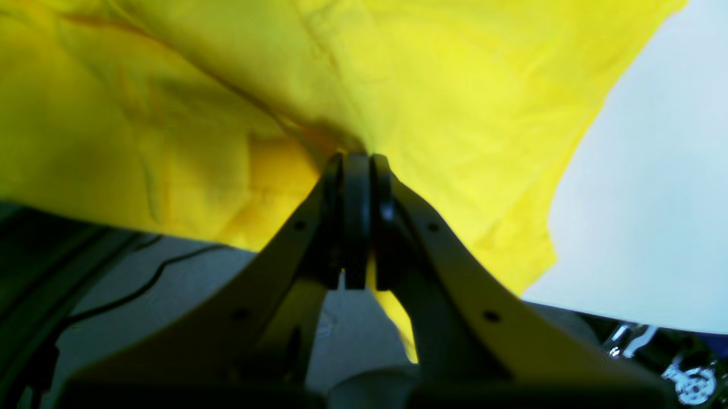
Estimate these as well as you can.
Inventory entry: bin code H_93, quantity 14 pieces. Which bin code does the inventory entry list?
The inventory entry lists bin code H_93.
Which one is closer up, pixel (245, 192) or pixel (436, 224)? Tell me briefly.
Pixel (436, 224), it seems.
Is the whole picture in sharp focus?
No, the picture looks soft and blurry, especially around the gripper.
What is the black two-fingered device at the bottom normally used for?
Gripping and picking things up
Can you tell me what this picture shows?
A dark gripper reaches toward a crumpled bright yellow cloth, with a white surface on the right and dark cables on the left.
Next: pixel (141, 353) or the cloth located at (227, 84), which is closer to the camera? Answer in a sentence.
I'd say pixel (141, 353).
